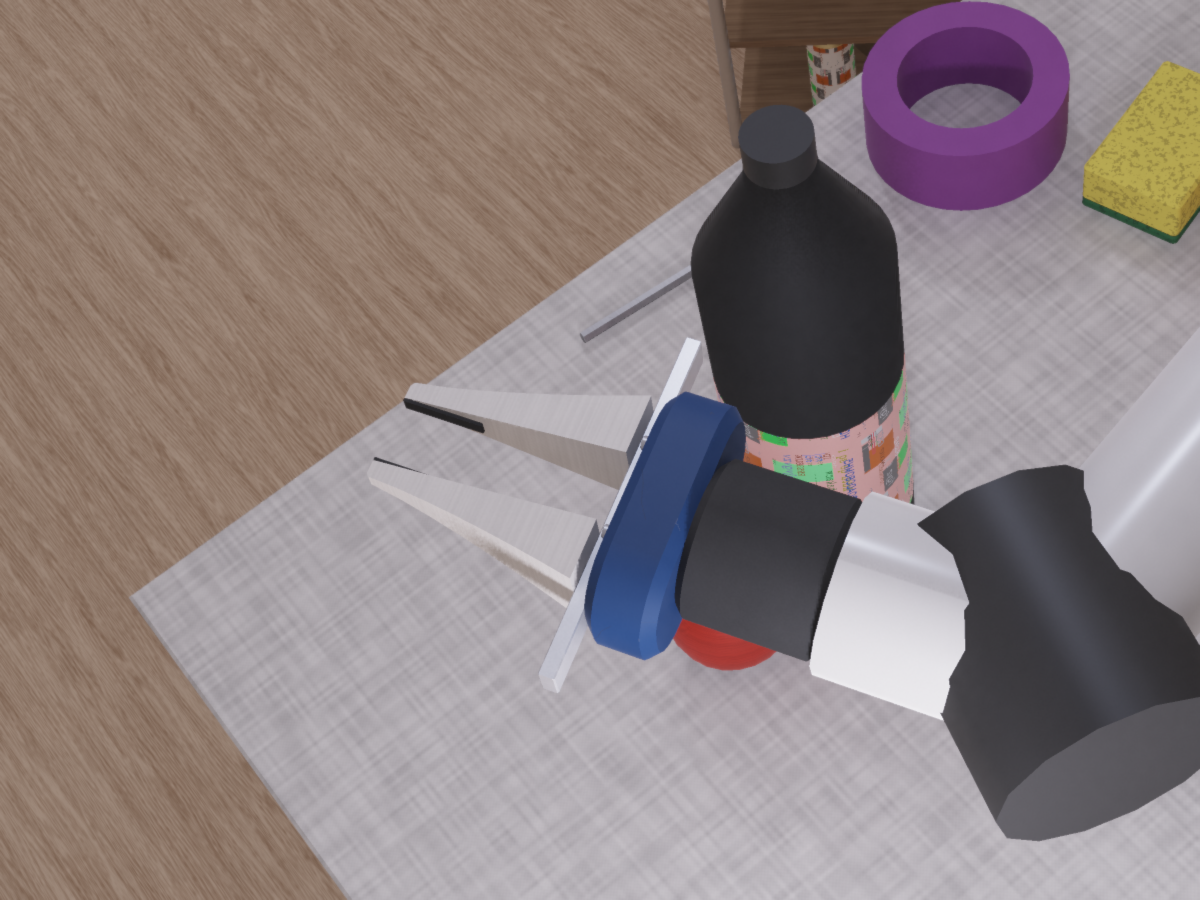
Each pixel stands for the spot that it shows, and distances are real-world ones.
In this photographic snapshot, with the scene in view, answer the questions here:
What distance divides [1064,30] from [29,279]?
5.231 ft

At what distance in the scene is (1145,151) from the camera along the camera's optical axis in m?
1.093

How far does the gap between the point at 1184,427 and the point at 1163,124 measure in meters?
0.525

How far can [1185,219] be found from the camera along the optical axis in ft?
3.574

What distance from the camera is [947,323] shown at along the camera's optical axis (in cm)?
109.6

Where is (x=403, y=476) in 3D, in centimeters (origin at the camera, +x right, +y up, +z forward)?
(-6.7, -0.9, 67.6)

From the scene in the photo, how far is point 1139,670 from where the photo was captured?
581 mm

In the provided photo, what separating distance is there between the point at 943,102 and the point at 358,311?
4.123 ft

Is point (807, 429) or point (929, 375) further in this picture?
point (929, 375)

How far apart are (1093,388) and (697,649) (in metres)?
0.265

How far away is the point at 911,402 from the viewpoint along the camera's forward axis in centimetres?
107.3

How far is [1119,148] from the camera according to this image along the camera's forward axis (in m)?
1.097

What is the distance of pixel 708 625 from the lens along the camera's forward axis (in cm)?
65.0

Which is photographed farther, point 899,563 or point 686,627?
point 686,627

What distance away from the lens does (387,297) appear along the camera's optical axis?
2.341 meters

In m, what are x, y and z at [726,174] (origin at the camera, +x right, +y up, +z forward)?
(0.075, 0.163, 1.178)

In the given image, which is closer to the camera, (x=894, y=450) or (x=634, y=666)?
(x=894, y=450)

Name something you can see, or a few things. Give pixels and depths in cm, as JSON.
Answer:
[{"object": "bottle", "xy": [806, 315], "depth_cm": 81.8}]
